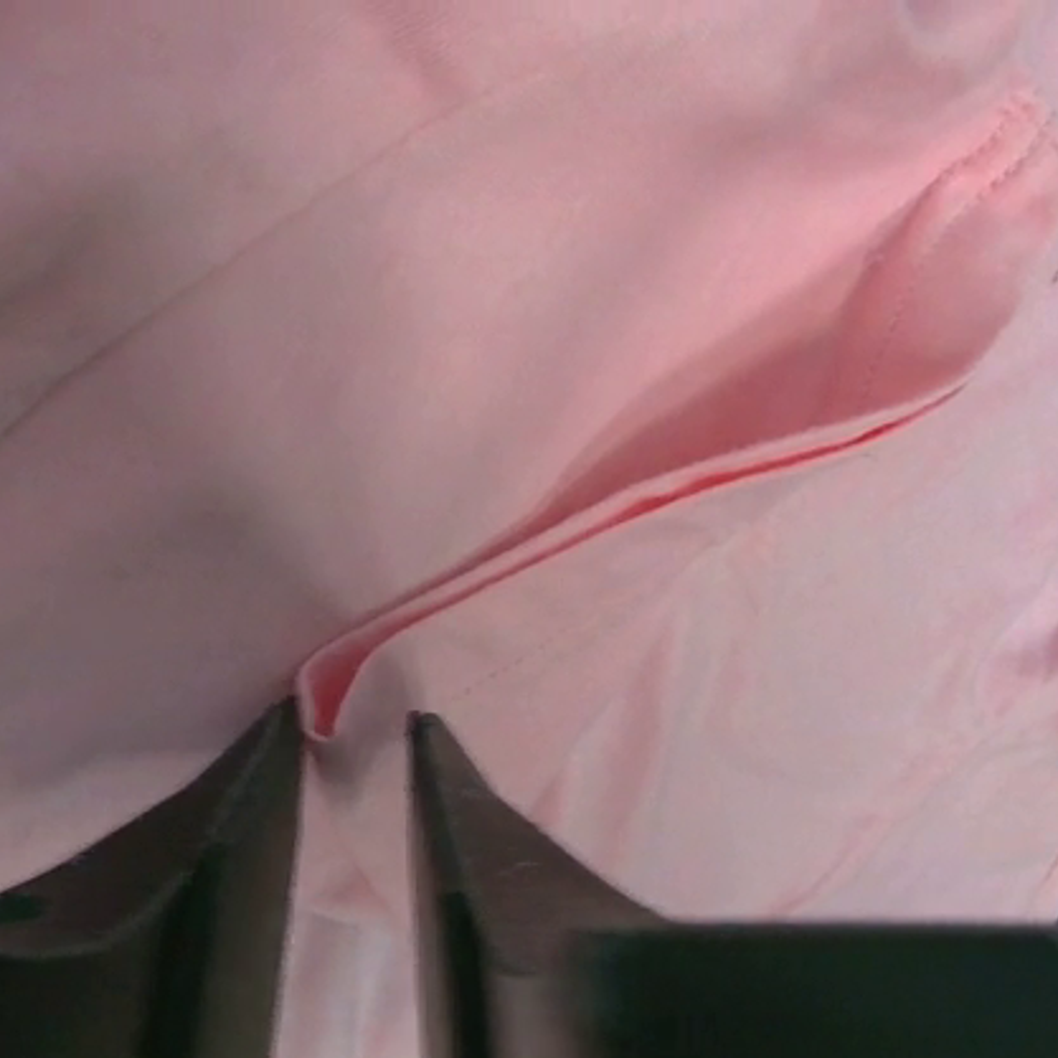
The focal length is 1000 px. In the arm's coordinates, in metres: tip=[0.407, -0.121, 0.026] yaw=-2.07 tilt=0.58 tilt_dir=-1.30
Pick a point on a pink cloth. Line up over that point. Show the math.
Pink cloth: at (658, 391)
Spot straight below the gripper: (332, 705)
Gap right in the image ≈ 0.058 m
Gap up in the image ≈ 0.043 m
Image right, in the arm's axes = (cos(yaw), sin(yaw)) = (cos(-2.07), sin(-2.07)) = (-0.479, -0.878)
Image up, in the arm's axes = (-sin(yaw), cos(yaw)) = (0.878, -0.479)
Move = gap right × image right + gap up × image up = 0.058 × (-0.479, -0.878) + 0.043 × (0.878, -0.479) = (0.010, -0.072) m
Goal = tip + move = (0.407, -0.121) + (0.010, -0.072) = (0.417, -0.193) m
Distance to move = √(0.010² + (-0.072)²) = 0.073 m
Already lined up (within 0.02 m)? 0.073 ≥ 0.02, so no
